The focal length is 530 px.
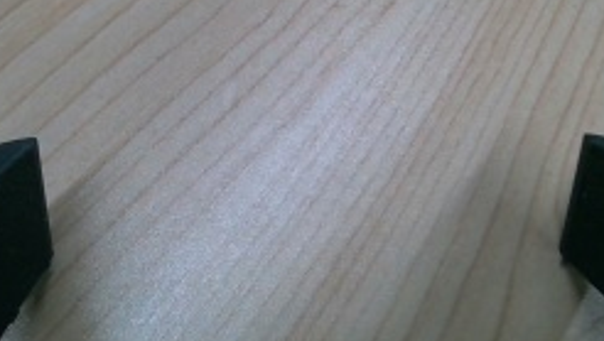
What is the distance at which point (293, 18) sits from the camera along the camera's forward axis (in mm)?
114

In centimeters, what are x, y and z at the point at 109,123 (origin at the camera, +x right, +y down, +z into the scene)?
(-3.8, -0.9, 10.1)

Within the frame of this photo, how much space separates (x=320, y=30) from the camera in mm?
113

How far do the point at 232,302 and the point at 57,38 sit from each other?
6.8 centimetres

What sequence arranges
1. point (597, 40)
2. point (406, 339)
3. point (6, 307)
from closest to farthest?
point (6, 307)
point (406, 339)
point (597, 40)

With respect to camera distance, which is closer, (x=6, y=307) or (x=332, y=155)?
(x=6, y=307)

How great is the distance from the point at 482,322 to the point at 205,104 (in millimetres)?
63

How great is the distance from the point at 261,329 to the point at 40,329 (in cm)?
3.7

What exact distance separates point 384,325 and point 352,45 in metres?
0.056

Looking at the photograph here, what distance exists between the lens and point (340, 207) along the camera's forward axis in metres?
0.098

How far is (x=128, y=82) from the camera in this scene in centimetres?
10.5

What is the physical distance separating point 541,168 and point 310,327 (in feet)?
0.171

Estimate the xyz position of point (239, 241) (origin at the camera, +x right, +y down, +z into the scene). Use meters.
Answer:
(-0.011, 0.012, 0.095)

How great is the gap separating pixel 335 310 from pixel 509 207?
3.7 centimetres

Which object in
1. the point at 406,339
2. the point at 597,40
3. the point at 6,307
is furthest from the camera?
the point at 597,40

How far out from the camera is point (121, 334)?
8.7cm

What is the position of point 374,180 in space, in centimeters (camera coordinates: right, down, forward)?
(1.3, 0.2, 10.1)

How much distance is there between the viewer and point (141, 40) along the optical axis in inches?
4.31

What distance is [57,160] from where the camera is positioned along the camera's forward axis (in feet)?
0.321

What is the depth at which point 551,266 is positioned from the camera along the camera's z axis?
97 millimetres

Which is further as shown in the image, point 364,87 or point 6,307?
point 364,87

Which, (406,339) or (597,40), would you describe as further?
(597,40)

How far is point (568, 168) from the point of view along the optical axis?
0.343 feet
